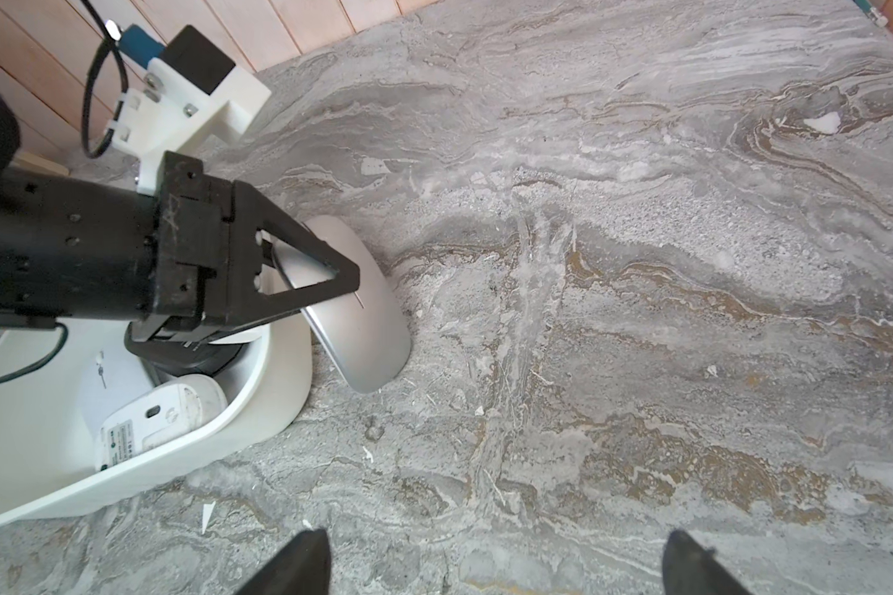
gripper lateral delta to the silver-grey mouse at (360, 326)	9 centimeters to the left
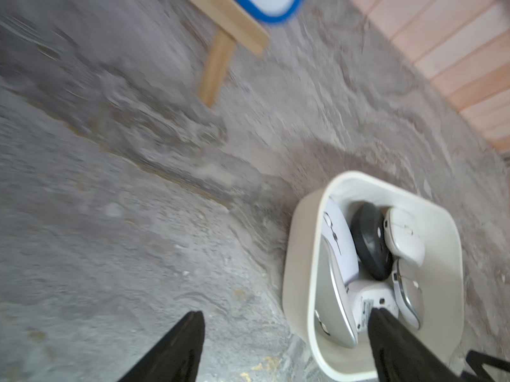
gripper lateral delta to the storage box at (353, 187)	7 centimeters to the right
